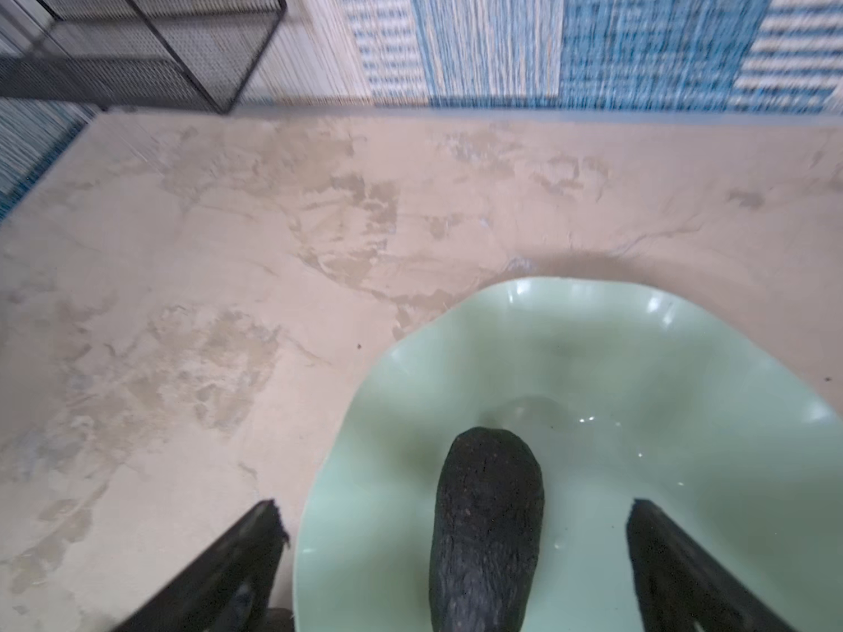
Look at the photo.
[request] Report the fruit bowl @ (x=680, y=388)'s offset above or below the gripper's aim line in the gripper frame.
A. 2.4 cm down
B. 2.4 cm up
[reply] A
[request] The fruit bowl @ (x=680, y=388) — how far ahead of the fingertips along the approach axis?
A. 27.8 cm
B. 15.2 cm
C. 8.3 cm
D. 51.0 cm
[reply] C
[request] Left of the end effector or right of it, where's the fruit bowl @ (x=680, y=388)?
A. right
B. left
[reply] A
